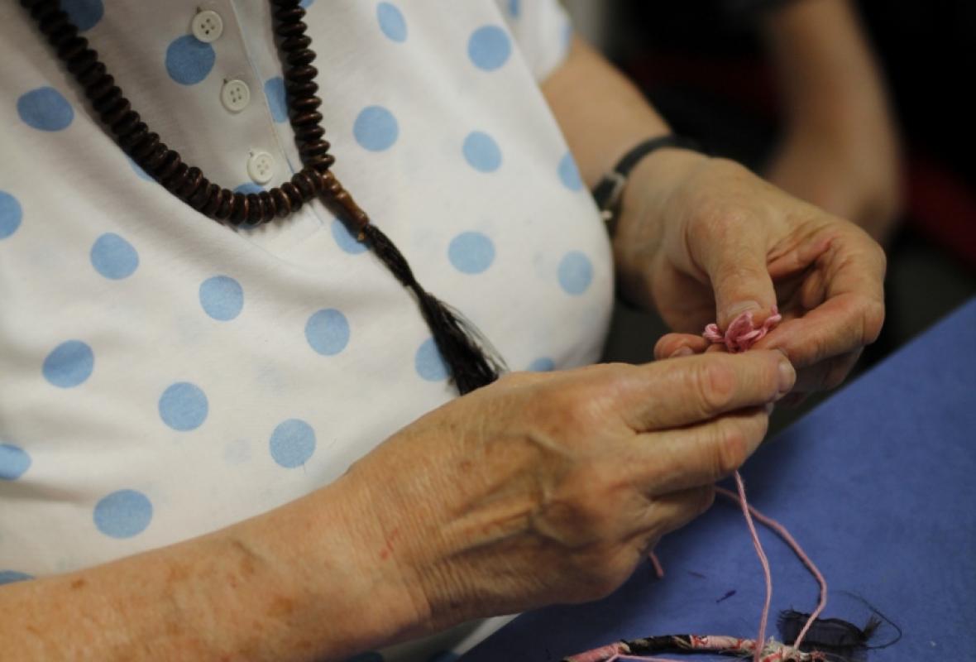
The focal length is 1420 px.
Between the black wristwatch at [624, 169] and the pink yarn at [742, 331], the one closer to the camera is the pink yarn.
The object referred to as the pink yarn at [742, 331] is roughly 3.1cm long.
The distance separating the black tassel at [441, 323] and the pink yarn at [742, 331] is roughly 12.4cm.
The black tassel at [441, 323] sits 58.7cm from the camera.
